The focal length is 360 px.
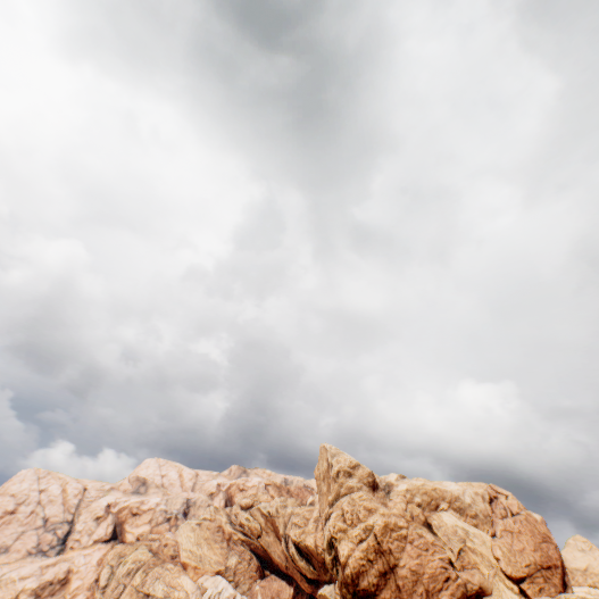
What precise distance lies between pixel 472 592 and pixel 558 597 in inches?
464

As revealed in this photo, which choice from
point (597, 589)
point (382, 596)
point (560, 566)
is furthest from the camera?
point (597, 589)

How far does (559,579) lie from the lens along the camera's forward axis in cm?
6019

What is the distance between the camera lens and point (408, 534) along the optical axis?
5984cm

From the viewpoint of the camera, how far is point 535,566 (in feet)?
198

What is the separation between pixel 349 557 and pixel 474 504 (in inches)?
1271

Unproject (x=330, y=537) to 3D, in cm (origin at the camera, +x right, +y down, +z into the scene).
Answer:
(549, 4406, 6365)

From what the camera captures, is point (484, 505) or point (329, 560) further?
point (484, 505)

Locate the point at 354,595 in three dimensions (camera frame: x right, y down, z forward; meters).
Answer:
(8.90, 49.73, 58.07)

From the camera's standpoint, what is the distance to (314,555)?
76.2 metres

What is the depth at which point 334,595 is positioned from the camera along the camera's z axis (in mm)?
72676

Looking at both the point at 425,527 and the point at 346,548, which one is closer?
the point at 346,548

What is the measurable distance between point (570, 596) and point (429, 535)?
19.1 metres

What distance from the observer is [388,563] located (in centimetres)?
5689

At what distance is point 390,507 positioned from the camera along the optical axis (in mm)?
68978

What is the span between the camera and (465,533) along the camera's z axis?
65.5 metres

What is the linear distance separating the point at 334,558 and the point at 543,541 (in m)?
37.1

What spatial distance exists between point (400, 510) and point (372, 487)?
727 cm

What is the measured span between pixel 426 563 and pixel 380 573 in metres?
7.58

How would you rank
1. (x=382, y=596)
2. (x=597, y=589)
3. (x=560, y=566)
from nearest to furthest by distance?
(x=382, y=596)
(x=560, y=566)
(x=597, y=589)

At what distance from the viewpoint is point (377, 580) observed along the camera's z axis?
184 feet

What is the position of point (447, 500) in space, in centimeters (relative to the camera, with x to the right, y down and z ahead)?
(2943, 4217, 7145)

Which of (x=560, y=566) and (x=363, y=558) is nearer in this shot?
(x=363, y=558)
